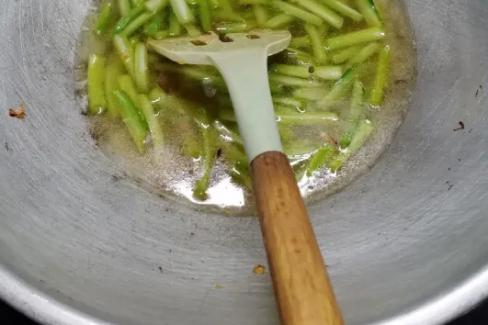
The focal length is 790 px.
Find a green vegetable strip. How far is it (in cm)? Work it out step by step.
Pixel: (353, 114)
Edge pixels: (345, 148), (360, 82)
Size in pixels = sqrt((360 - 345)**2 + (148 - 82)**2) = 68 px
Actual size ~ 4.2 cm
Distance from the camera = focal length * actual size / size in pixels = 790 * 4.2 / 68 = 48.8 cm
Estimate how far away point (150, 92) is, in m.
0.492
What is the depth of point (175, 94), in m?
0.492
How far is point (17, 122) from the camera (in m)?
0.445
